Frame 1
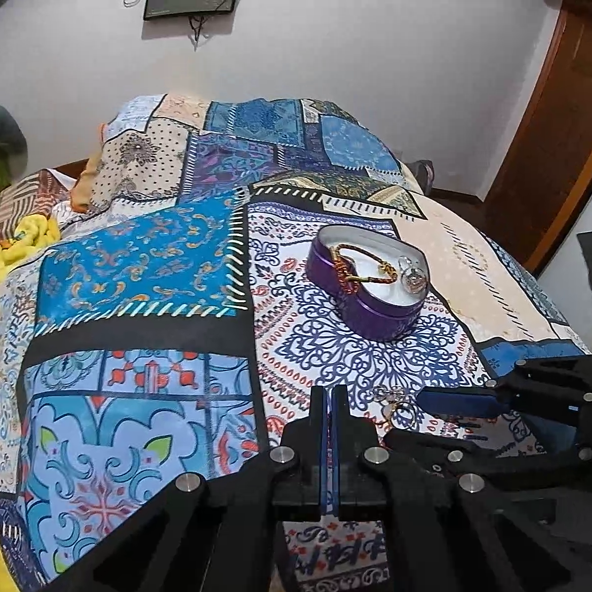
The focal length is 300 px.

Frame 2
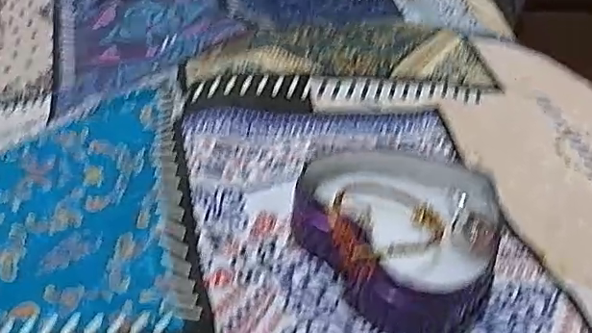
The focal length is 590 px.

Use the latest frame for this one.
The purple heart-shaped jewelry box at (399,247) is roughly 9 centimeters across.
